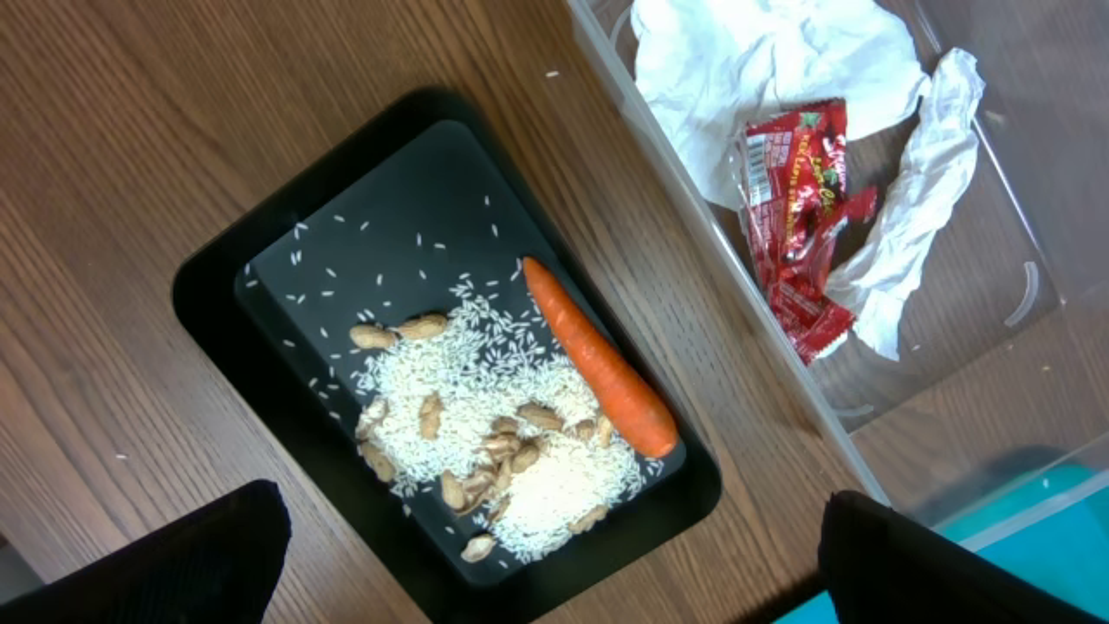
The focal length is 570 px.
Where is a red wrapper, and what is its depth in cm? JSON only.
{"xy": [801, 200], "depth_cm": 29.2}
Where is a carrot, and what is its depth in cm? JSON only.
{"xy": [598, 361], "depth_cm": 31.4}
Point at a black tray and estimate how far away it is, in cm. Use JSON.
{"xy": [260, 260], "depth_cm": 32.1}
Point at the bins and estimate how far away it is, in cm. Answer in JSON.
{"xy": [548, 585], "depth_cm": 34.7}
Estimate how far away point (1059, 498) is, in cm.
34.6
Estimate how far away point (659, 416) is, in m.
0.313
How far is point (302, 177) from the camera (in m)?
0.297
